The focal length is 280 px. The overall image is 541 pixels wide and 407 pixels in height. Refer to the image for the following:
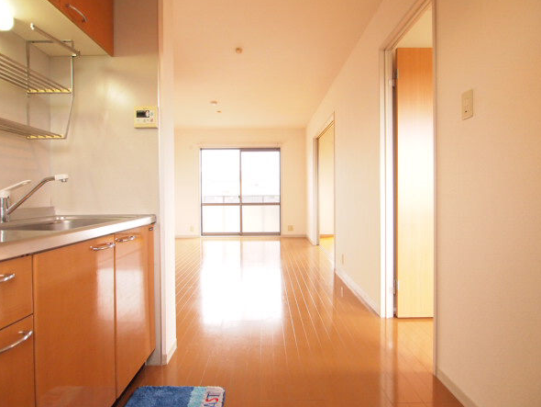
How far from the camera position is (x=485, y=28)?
3.93 ft

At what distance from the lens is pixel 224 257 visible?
4737mm

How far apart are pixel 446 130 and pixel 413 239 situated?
3.80 feet

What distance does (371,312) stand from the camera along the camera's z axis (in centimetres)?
249

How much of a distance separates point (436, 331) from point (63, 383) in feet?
5.86

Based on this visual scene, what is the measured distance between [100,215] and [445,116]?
2036mm

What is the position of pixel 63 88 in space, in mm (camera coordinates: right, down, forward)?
(-1189, -659, 1553)

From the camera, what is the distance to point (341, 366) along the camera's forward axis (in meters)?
1.69

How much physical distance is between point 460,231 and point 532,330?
1.63 feet

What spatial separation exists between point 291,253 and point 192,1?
3.98 m

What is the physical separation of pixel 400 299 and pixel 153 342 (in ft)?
6.37

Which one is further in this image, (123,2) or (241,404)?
(123,2)

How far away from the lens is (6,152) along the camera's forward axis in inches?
56.4

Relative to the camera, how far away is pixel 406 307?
2373mm

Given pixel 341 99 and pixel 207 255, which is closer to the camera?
pixel 341 99

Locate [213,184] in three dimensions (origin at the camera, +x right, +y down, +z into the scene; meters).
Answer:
(-1.46, -0.49, 6.94)

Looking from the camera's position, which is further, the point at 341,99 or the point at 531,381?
the point at 341,99

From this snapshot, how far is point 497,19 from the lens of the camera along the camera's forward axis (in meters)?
1.14

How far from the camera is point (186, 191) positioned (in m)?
6.78

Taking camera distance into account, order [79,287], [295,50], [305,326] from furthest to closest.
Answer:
[295,50] → [305,326] → [79,287]

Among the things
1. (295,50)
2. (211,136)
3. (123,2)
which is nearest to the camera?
(123,2)

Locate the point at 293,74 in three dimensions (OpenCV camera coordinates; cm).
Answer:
(31, -173, 370)

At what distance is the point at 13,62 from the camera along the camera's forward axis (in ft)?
4.07
